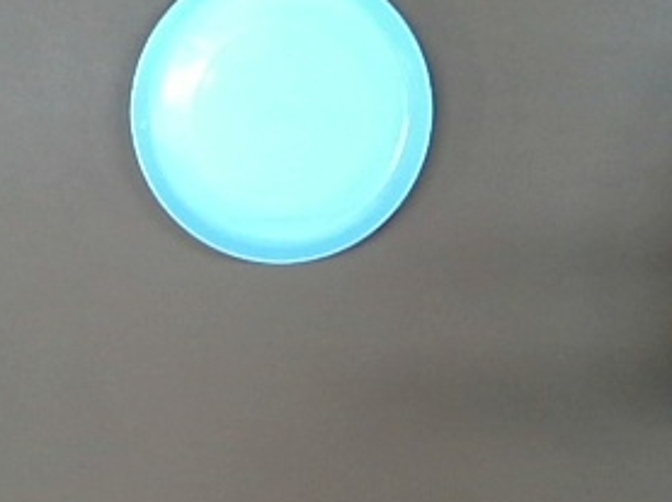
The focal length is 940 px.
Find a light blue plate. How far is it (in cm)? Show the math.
Pixel: (280, 90)
Endpoints: (132, 111), (430, 111)
Apparent size = 430 − 132 = 298 px
Real size ≈ 18.4 cm
Depth = focal length × real size ÷ apparent size = 940 × 18.4 ÷ 298 = 58.0 cm
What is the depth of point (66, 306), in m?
0.62
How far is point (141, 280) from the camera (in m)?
0.62
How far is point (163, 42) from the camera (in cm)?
57.9
